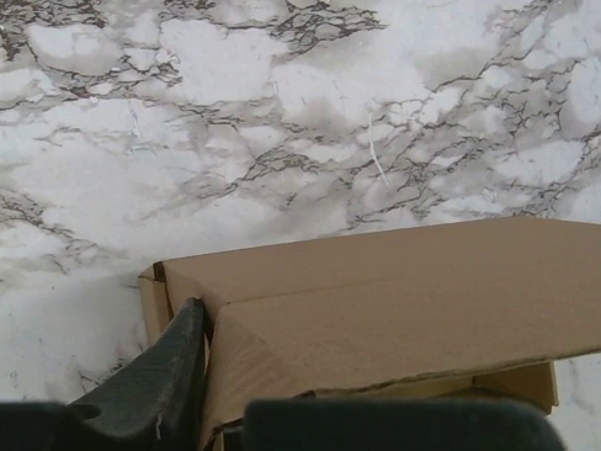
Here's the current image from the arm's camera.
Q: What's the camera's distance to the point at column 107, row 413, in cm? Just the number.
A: 6.9
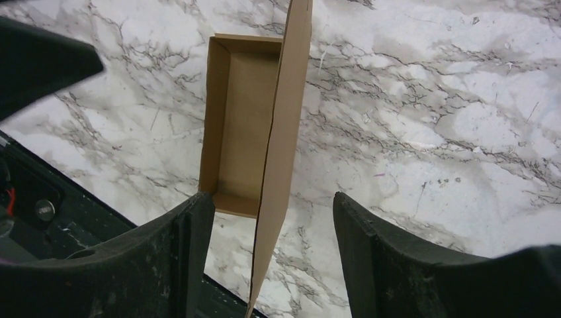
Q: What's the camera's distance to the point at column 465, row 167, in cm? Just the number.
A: 31.1
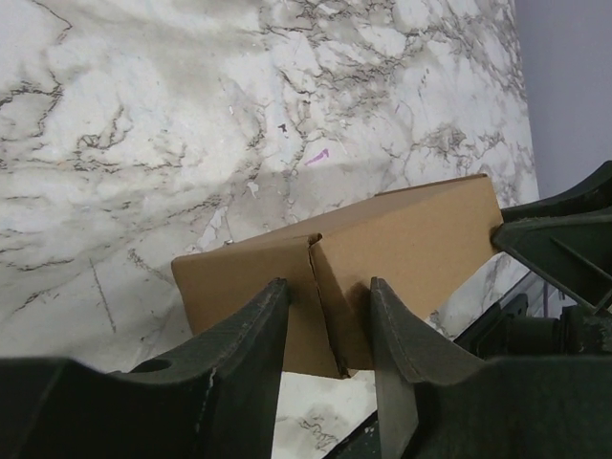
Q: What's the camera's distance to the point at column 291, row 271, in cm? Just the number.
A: 14.7
